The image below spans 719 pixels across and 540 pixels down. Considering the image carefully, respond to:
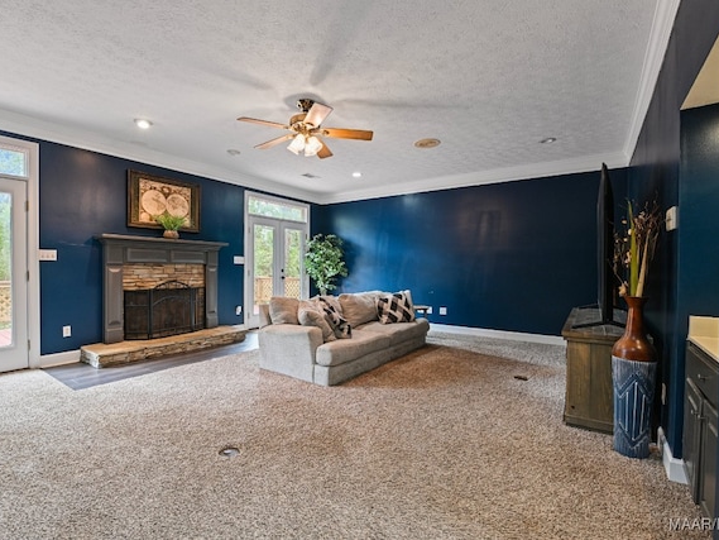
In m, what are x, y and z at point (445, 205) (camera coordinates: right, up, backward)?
(1.48, 1.12, -6.39)

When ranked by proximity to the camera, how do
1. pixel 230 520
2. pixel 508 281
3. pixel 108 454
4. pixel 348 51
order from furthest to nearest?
pixel 508 281
pixel 348 51
pixel 108 454
pixel 230 520

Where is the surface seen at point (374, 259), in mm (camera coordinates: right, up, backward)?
(285, 201, -7247)

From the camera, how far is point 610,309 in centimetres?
295

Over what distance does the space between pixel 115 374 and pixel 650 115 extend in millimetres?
5532

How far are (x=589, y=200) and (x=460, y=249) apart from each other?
1.93m

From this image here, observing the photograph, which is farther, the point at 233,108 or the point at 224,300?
the point at 224,300

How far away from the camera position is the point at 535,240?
562 centimetres

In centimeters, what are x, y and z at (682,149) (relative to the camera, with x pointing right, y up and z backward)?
(176, 65, -205)

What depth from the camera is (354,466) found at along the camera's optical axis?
2.13m

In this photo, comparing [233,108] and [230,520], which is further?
[233,108]

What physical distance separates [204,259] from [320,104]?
3.36 meters

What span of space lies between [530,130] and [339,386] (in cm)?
348

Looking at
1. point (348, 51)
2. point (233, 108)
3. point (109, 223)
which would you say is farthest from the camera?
point (109, 223)

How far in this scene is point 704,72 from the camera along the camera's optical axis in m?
1.72

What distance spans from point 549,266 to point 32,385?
21.0 ft

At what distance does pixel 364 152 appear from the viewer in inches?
194

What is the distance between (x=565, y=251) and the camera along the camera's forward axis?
17.7ft

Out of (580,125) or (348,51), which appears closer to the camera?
(348,51)

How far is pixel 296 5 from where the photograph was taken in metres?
2.15

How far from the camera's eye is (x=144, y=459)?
6.96ft

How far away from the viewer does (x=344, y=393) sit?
328 cm

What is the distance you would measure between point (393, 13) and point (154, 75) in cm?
200
